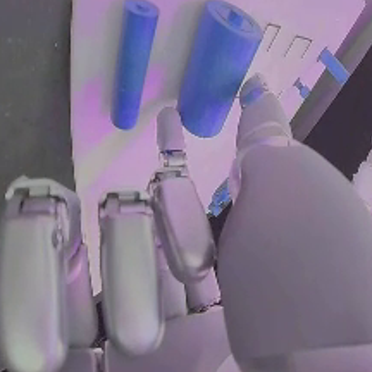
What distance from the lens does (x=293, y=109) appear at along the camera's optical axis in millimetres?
333

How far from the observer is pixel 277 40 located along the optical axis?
5.79 inches

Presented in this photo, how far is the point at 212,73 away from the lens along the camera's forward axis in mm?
114

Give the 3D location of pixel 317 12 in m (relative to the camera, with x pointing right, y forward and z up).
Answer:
(0.126, 0.180, 0.139)

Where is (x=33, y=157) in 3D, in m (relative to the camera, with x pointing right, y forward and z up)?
(-0.081, 0.111, 0.011)

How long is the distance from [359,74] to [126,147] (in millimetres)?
765

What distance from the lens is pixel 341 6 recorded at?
0.661 ft

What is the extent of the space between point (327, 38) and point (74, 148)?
30.2 cm

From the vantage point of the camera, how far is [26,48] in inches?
2.91

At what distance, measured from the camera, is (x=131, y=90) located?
0.099m

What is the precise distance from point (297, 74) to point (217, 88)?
0.574 feet

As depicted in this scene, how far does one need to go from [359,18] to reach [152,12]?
383 millimetres

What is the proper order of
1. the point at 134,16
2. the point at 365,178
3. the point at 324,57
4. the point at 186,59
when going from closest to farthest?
the point at 134,16 < the point at 186,59 < the point at 324,57 < the point at 365,178

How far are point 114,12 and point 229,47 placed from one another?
0.180 feet

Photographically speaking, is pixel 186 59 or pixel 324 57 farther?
pixel 324 57

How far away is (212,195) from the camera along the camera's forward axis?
381mm

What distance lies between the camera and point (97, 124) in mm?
122

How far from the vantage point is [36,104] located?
3.66 inches

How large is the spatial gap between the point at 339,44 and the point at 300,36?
222 mm

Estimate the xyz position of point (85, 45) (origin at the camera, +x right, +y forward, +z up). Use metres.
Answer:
(-0.043, 0.086, 0.045)

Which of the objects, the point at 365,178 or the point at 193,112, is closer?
the point at 193,112

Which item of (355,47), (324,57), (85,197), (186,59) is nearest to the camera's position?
(186,59)
